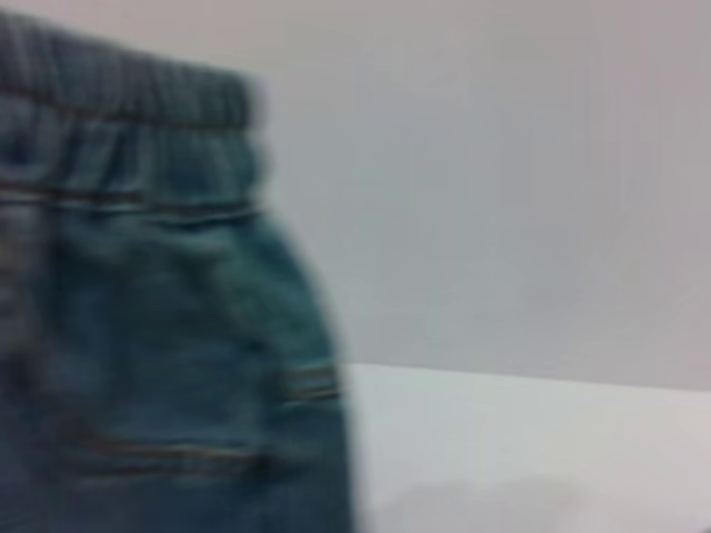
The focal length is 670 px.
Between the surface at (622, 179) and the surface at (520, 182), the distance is 5.3 centimeters.
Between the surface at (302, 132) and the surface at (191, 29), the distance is 9.5 centimeters.
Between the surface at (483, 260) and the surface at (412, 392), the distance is 10.6 centimeters.
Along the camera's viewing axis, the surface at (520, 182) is 37.3 centimeters out.
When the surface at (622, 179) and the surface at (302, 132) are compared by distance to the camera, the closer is the surface at (622, 179).
